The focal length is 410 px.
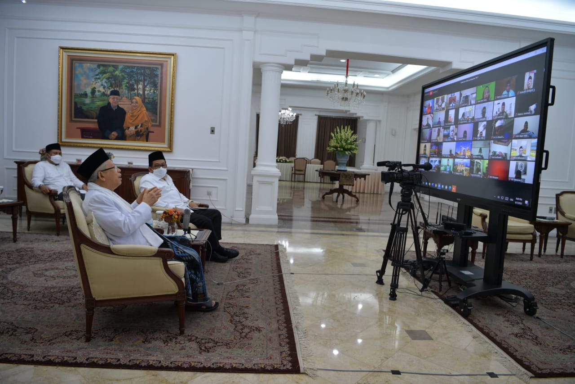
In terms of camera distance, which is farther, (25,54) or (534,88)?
(25,54)

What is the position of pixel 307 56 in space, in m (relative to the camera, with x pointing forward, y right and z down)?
(6.78, 0.33, -2.22)

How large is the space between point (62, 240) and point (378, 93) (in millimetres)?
10763

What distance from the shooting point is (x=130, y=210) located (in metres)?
2.93

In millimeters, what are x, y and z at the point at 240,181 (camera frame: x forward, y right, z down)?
(6895, -788, -173)

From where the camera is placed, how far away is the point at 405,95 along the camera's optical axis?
44.6 ft

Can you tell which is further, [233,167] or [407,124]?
[407,124]

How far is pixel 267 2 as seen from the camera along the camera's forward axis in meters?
6.14

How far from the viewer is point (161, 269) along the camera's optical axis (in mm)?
2672

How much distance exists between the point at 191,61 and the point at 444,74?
4.66 m

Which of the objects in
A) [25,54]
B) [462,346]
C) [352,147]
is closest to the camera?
[462,346]

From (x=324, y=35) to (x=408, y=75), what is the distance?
512 cm

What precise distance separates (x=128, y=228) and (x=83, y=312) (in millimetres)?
882

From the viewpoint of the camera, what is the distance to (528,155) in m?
3.15

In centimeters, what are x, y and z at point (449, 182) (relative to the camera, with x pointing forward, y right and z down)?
(424, 167, -9)

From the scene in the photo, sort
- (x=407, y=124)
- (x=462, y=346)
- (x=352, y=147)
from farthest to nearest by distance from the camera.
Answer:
(x=407, y=124) > (x=352, y=147) > (x=462, y=346)

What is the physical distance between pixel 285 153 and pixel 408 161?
6282mm

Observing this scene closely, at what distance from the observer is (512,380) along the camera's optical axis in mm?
2453

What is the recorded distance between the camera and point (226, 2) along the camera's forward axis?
20.7 feet

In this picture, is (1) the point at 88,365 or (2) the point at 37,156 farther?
(2) the point at 37,156

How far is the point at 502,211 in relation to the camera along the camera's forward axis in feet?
11.2

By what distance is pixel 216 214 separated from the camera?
16.1 ft

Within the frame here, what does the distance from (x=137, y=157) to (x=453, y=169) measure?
4.90 m
